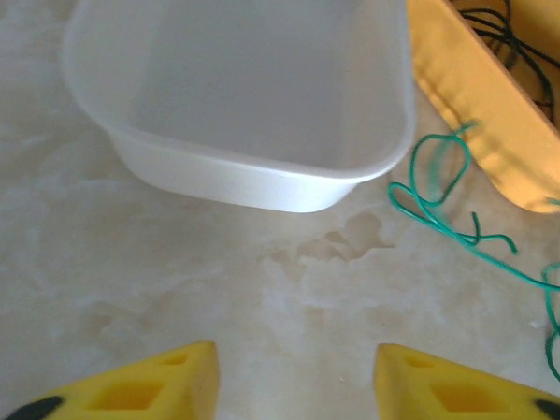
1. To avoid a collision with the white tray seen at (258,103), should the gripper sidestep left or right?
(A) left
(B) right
(B) right
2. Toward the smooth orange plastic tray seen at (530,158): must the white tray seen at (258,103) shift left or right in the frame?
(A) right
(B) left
(A) right
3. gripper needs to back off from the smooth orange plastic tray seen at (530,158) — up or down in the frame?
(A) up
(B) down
(B) down
